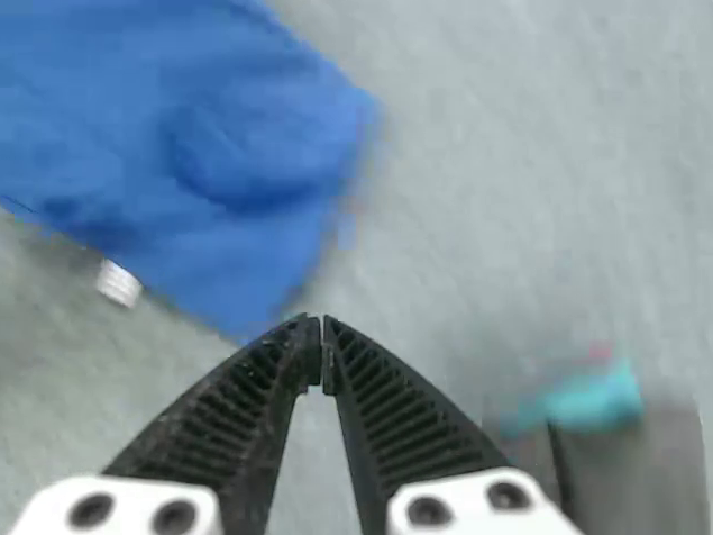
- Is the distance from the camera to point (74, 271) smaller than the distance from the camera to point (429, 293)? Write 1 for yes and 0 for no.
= 1
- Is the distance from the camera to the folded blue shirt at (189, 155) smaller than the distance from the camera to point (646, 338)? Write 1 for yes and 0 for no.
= 1
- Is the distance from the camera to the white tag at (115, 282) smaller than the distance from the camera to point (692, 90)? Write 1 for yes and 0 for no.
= 1
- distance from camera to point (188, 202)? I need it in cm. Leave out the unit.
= 25.0
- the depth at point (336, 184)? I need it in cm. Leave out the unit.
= 26.4
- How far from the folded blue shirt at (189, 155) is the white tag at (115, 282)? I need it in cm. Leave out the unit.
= 7.1
